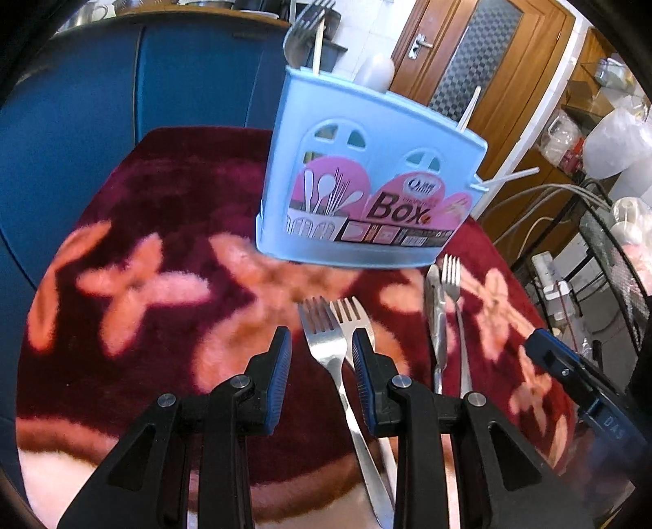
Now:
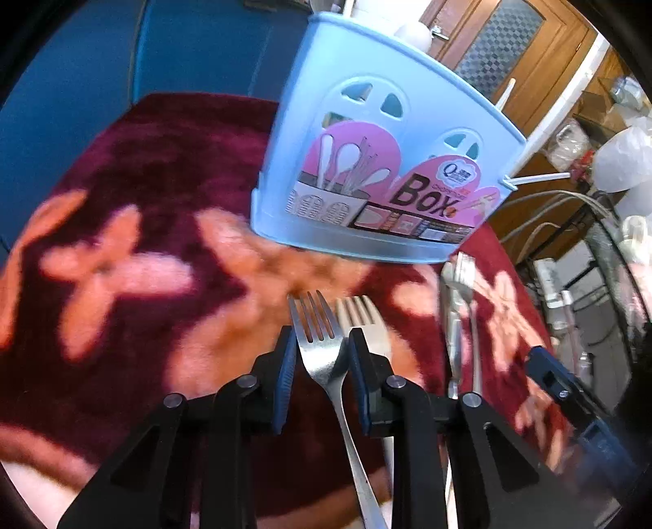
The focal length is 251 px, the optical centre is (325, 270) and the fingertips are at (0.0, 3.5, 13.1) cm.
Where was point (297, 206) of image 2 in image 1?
[292, 227]
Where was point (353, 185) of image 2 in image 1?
[335, 207]
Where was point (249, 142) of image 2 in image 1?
[250, 172]
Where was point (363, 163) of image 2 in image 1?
[340, 188]
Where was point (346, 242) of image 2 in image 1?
[336, 254]
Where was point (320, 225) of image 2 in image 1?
[313, 241]
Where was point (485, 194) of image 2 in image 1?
[455, 200]
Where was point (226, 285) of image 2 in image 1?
[238, 294]
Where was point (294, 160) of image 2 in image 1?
[284, 192]
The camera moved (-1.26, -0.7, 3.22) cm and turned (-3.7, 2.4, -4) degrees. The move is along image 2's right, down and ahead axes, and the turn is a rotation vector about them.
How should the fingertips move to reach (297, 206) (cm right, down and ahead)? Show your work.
Match in image 1: (292, 227)
Lens distortion: small
Corrected for the turn = (292, 227) rotated by (3.7, -2.4, 4) degrees = (284, 207)
Shift in x = 284 − 297 = -13 px
Pixels from centre = 284 − 325 = -41 px
Depth = (focal length × move right − pixels from centre × move ahead) ÷ shift = (251 × (-1.26) − (-41) × 3.22) ÷ (-13) = (-316.26 − (-132.02)) ÷ (-13) = -184.24 ÷ (-13) = 14.2 cm
Right of the camera ≈ -1.6 cm
Down from the camera ≈ -3.8 cm
Offset = (right, down, depth) − fingertips = (-1.6, -3.8, 14.2) − (0.0, 3.5, 13.1) = (-1.6, -7.3, 1.1) cm
If I closed now, would that point be between the fingertips? no
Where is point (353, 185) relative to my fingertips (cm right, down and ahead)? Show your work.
Match in image 1: (335, 207)
Lens distortion: too large to triangulate
Estimated depth ≈ 13.2 cm
Right of the camera ≈ 1.6 cm
Down from the camera ≈ -4.7 cm
Offset = (right, down, depth) − fingertips = (1.6, -4.7, 13.2) − (0.0, 3.5, 13.1) = (1.6, -8.2, 0.1) cm
If I closed now, would that point be between the fingertips? no
